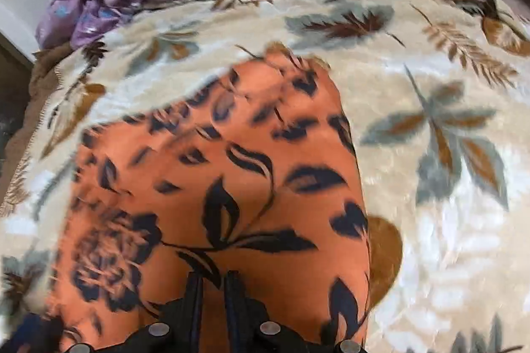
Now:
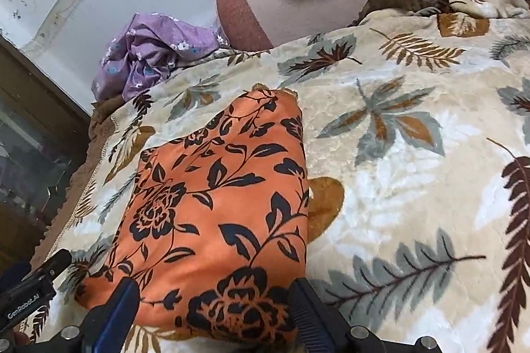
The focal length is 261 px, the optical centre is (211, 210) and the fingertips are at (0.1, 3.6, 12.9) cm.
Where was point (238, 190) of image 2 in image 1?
[268, 262]
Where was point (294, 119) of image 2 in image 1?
[343, 117]
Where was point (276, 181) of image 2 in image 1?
[337, 252]
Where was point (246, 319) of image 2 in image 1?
out of view
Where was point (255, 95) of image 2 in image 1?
[277, 63]
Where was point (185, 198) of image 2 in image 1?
[160, 254]
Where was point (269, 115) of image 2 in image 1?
[307, 104]
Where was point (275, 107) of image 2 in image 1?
[315, 90]
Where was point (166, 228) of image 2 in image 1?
[126, 299]
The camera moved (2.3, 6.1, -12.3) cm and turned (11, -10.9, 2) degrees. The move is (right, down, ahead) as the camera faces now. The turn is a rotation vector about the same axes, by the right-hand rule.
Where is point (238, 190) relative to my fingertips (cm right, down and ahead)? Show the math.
Match in image 1: (268, 262)
Lens distortion: small
Corrected for the turn = (268, 262) rotated by (-11, 10.9, -2) degrees = (332, 319)
Shift in y = 319 − 190 = 129 px
Pixels from centre = 319 − 210 = 109 px
Depth = (focal length × move down − pixels from centre × move ahead) / shift = (261 × 6.1 − 109 × (-12.3)) / 129 = (1592.1 − (-1340.7)) / 129 = 2932.8 / 129 = 22.7 cm
Right of the camera = (x − centre x) × depth / focal length = (238 − 211) × 22.7 / 261 = 2.3 cm
Down from the camera = (y − centre y) × depth / focal length = (190 − 210) × 22.7 / 261 = -1.7 cm
Offset = (right, down, depth) − fingertips = (2.3, -1.7, 22.7) − (0.1, 3.6, 12.9) = (2.2, -5.3, 9.8) cm
Between the fingers? no
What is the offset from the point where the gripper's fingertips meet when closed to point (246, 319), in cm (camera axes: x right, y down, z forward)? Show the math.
Match in image 1: out of view, so can't triangulate
Depth ≈ 16.0 cm
Right of the camera ≈ 2.3 cm
Down from the camera ≈ 7.1 cm
Offset = (right, down, depth) − fingertips = (2.3, 7.1, 16.0) − (0.1, 3.6, 12.9) = (2.2, 3.5, 3.1) cm
Between the fingers? no
